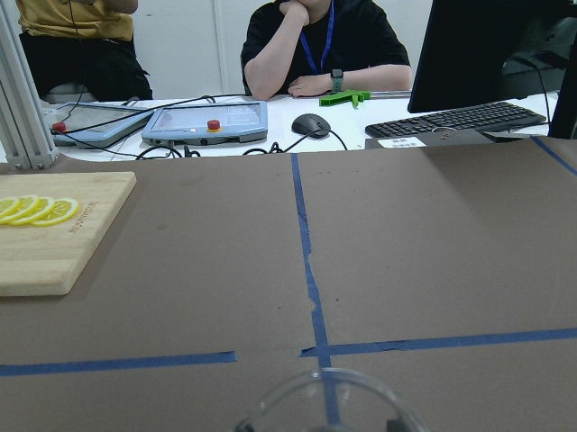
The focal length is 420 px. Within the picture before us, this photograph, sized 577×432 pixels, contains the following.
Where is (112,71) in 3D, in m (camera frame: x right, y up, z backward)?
(-0.615, 0.497, -1.446)

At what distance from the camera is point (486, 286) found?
1.324 feet

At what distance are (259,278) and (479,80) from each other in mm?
559

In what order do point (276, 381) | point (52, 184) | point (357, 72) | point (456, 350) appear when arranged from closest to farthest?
point (276, 381)
point (456, 350)
point (52, 184)
point (357, 72)

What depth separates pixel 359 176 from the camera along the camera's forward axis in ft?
1.982

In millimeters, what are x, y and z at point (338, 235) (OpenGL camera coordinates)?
(56, -24, -481)

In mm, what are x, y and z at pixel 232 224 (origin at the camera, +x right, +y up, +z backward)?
(-70, -12, -506)

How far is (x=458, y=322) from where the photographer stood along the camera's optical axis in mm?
365

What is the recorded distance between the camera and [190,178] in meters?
0.610

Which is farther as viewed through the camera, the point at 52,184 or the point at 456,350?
the point at 52,184

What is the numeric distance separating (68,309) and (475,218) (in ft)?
1.496

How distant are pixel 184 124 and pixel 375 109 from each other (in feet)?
1.717

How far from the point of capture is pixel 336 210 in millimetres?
529

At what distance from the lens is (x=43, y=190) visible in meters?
0.550

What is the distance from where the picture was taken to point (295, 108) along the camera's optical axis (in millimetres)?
1188

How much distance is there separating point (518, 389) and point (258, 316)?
213 millimetres

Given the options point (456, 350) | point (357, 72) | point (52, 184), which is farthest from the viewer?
point (357, 72)

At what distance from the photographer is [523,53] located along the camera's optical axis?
2.395 feet

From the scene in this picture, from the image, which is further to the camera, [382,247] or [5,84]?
[5,84]

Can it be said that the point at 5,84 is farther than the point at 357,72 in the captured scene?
No

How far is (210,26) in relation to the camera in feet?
7.595

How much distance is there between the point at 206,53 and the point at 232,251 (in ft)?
7.199

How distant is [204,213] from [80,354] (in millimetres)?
227
